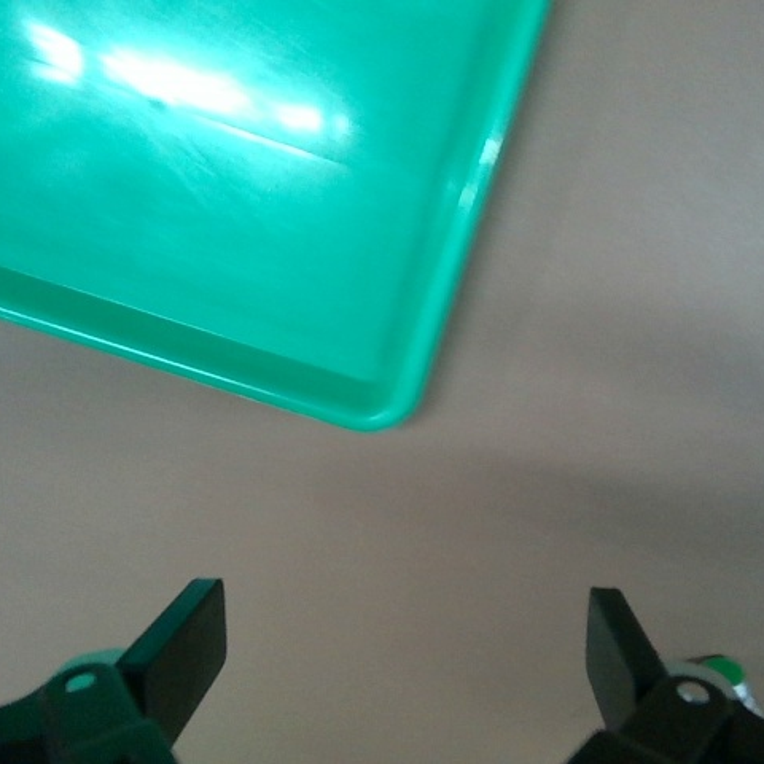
Input: how much sideways and how much vertical for the gripper to target the green tray at pixel [226, 194]
Output: Approximately 10.3 cm to the left and 14.8 cm up.
Input: What's the forward offset of the green tray at pixel [226, 194] from the fingertips along the tool axis?
Output: Approx. 16.6 cm.
